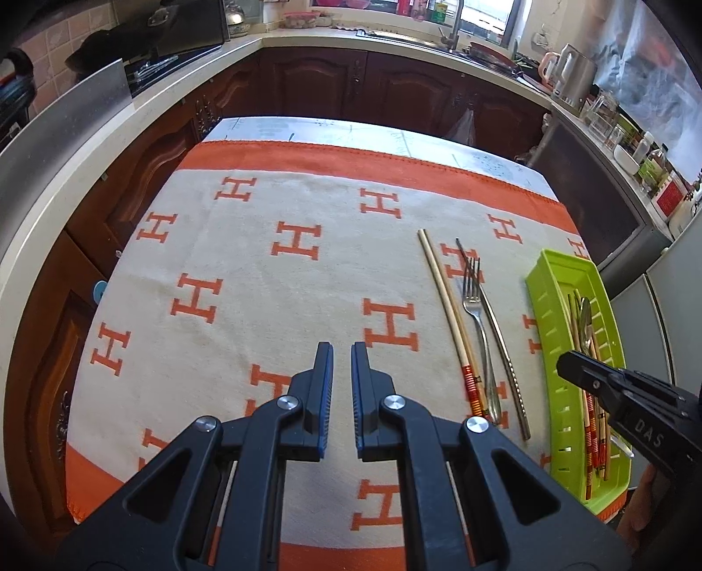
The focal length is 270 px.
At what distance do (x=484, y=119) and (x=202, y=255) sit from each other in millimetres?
1026

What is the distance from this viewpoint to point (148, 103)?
0.263 meters

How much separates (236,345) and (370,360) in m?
0.108

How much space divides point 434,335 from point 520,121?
1031 millimetres

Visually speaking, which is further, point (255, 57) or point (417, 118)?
point (417, 118)

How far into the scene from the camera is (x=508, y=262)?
10.96 inches

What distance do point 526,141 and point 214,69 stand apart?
111.0cm

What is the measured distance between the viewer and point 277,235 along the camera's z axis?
0.865ft

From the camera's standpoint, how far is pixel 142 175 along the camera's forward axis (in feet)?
1.087

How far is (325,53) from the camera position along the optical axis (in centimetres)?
64.7

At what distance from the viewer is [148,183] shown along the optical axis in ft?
1.164

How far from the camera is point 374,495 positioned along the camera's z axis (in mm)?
147

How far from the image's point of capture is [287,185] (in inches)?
12.06

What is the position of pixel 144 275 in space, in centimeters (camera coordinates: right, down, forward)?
(-20.5, 0.0, 22.2)

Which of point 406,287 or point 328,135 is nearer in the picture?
point 406,287

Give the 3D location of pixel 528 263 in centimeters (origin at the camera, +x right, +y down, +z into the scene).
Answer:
(23.2, -1.5, 28.2)

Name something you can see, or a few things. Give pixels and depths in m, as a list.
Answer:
- cream cloth (263, 272): 0.239 m

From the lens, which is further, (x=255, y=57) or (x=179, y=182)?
(x=255, y=57)
